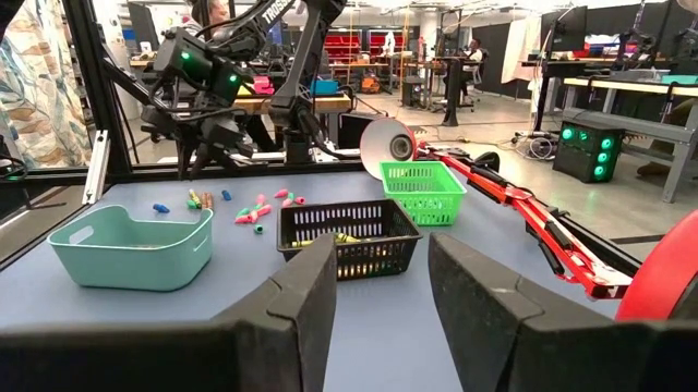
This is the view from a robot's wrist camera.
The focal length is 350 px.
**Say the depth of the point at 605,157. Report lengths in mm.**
It's roughly 2971 mm from the lens.

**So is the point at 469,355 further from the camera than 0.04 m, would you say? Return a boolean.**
True

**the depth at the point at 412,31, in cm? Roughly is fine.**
Close to 435 cm.

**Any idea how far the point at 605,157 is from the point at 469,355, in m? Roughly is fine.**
3.63 m or so.

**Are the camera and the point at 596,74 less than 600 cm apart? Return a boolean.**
True

